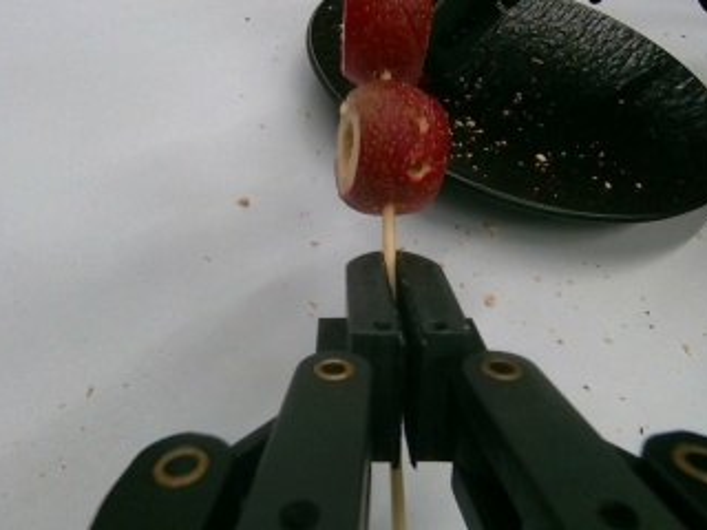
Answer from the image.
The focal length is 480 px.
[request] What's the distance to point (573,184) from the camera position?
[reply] Roughly 19.8cm.
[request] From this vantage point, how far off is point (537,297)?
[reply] Roughly 17.6cm from the viewpoint.
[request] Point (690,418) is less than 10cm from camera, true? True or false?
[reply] False
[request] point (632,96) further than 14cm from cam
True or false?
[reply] True
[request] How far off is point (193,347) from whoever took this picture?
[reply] Point (193,347) sits about 14.2cm away.
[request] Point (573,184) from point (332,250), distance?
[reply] Somewhere around 10.4cm.
